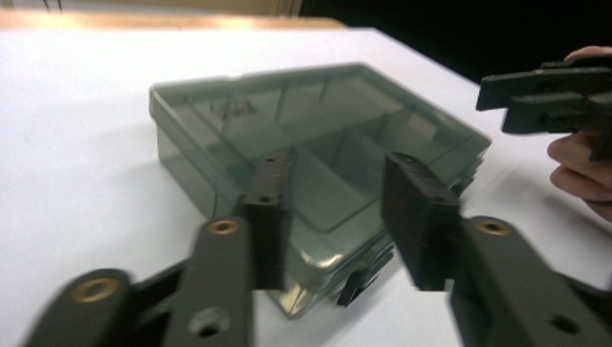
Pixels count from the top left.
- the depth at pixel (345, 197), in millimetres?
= 148
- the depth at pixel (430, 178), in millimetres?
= 87
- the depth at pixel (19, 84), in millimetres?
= 207
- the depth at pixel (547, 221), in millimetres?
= 262
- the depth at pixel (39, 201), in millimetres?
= 149
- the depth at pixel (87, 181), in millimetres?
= 165
